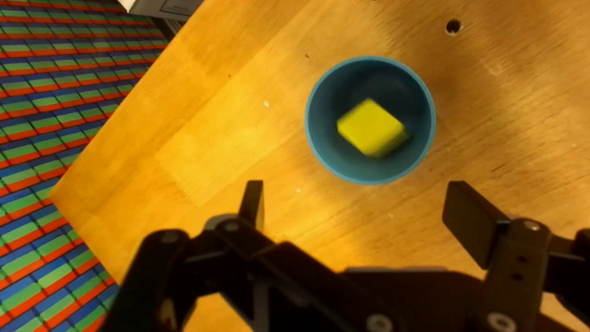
For my depth test, please say which of the cube at pixel x=370, y=126 and point x=74, y=103 is the farther object. Answer in JSON.
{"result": "point x=74, y=103"}

How far off is the cup at pixel x=323, y=138 from whoever took this picture (centimeters)? Roughly is fine. Answer in JSON.
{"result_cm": 24}

State how much farther from the camera point x=58, y=200 is than point x=350, y=319. Use centimeters. Roughly is fine. Answer in JSON.
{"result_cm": 41}

is point x=346, y=14 nearer to camera compared to point x=200, y=84
Answer in JSON.
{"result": true}

Tell me the distance from the viewpoint to point x=505, y=317. Use centimeters. Roughly is fine. Answer in JSON.
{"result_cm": 7}

